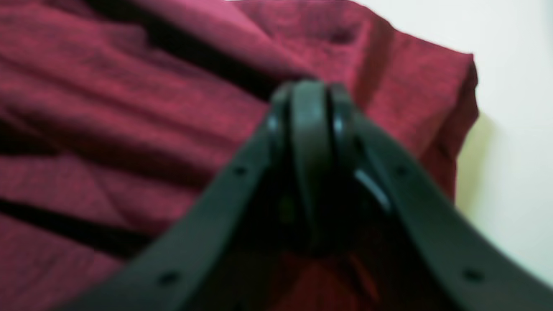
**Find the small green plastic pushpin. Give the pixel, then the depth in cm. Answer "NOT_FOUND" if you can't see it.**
NOT_FOUND

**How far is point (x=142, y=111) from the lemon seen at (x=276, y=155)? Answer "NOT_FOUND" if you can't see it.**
NOT_FOUND

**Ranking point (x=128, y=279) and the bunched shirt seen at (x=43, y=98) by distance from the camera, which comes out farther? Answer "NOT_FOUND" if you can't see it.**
the bunched shirt seen at (x=43, y=98)

